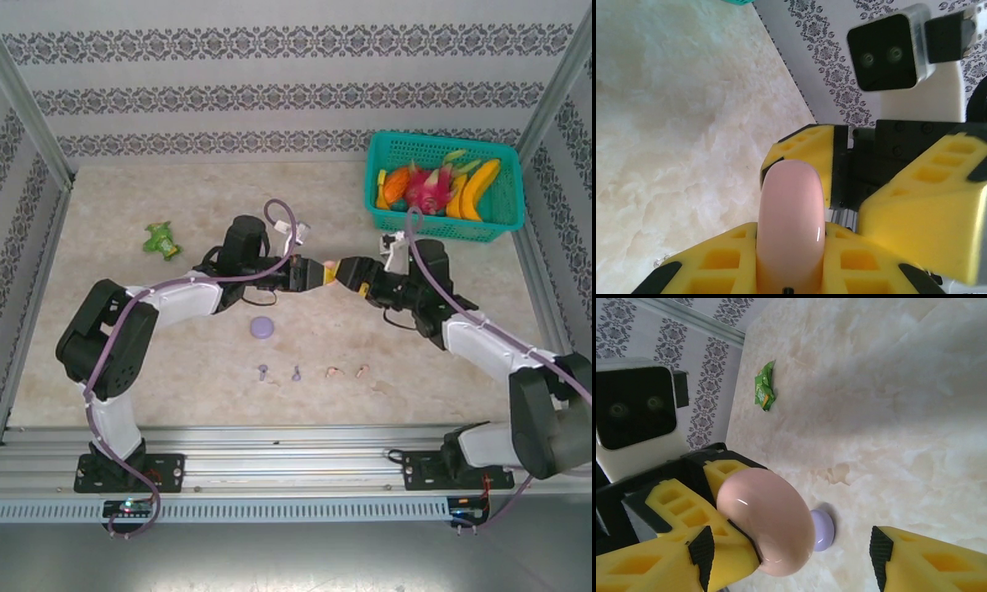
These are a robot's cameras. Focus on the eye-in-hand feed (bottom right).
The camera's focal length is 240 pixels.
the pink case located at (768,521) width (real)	2.6 cm.
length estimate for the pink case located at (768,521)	4.6 cm.
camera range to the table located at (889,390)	25.6 cm.
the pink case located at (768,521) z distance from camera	9.1 cm.
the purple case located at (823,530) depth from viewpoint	27.6 cm.
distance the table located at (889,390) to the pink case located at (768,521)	21.9 cm.
